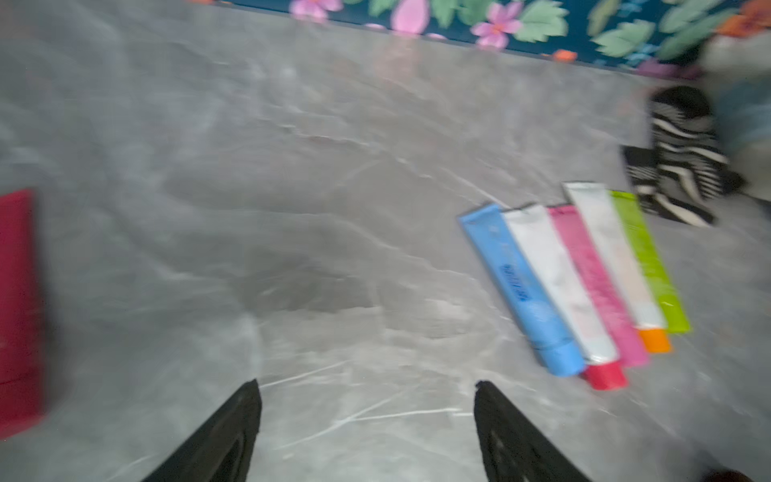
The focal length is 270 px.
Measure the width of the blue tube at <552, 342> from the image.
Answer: approximately 35 mm
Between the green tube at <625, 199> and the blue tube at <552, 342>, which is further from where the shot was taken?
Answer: the green tube
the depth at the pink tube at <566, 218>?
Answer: approximately 281 mm
